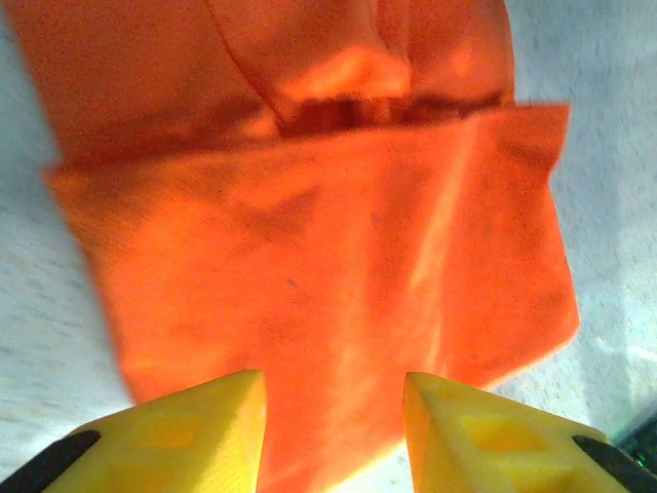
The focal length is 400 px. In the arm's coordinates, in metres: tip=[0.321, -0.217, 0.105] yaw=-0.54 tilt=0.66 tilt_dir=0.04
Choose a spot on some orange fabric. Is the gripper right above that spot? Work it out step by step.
Orange fabric: at (300, 187)
Going straight down, the gripper lands at: (235, 316)
Gap right in the image ~ 0.025 m
Gap up in the image ~ 0.048 m
Image right, in the arm's axes = (cos(yaw), sin(yaw)) = (cos(-0.54), sin(-0.54)) = (0.858, -0.514)
Image up, in the arm's axes = (-sin(yaw), cos(yaw)) = (0.514, 0.858)
Move = gap right * image right + gap up * image up = 0.025 * (0.858, -0.514) + 0.048 * (0.514, 0.858) = (0.046, 0.028) m
Goal = tip + move = (0.321, -0.217) + (0.046, 0.028) = (0.367, -0.189) m
Distance to move = sqrt(0.046**2 + 0.028**2) = 0.054 m
Lined up (within 0.02 m)? 0.054 >= 0.02, so no
